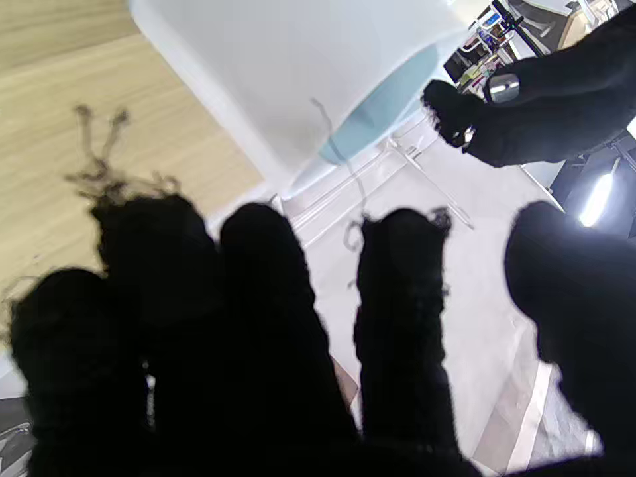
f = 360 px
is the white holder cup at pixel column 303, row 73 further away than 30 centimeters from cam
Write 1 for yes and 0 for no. 0
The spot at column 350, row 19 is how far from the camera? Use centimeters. Close to 11.3 centimeters.
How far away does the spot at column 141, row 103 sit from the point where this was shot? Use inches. It's roughly 9.1 inches from the lens.
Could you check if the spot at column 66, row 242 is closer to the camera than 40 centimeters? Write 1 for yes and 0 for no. 1
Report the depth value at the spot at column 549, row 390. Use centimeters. Depth: 76.8 centimeters.
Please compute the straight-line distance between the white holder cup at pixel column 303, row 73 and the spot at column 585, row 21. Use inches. Somewhere around 73.7 inches.
